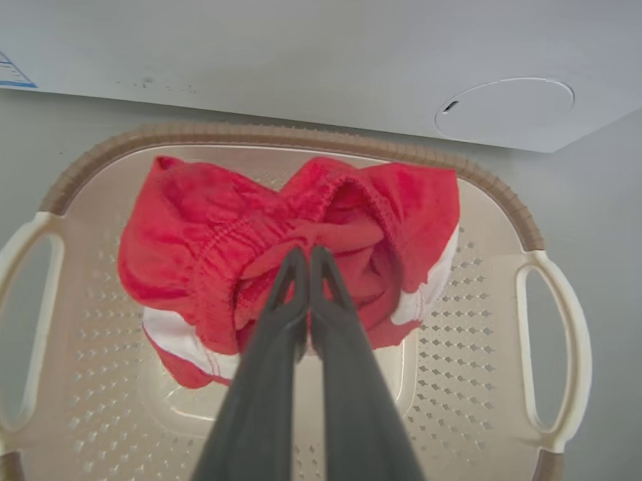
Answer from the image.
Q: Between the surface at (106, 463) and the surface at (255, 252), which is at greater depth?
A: In terms of distance to the camera, between the surface at (106, 463) and the surface at (255, 252) the larger belongs to the surface at (106, 463).
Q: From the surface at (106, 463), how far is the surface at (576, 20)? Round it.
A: The estimated distance from the surface at (576, 20) to the surface at (106, 463) is 41 centimetres.
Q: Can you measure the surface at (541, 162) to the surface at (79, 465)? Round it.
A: The segment joining the surface at (541, 162) and the surface at (79, 465) has a length of 51 centimetres.
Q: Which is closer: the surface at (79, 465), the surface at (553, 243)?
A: Of the two, the surface at (79, 465) and the surface at (553, 243), the one nearest the camera is the surface at (79, 465).
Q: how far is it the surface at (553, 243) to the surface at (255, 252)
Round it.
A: The estimated distance from the surface at (255, 252) to the surface at (553, 243) is 40 centimetres.
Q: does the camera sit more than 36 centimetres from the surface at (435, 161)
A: no
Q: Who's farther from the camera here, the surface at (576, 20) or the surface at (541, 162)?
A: Ranking the surface at (576, 20) and the surface at (541, 162) by depth, the farther comes out as the surface at (541, 162).
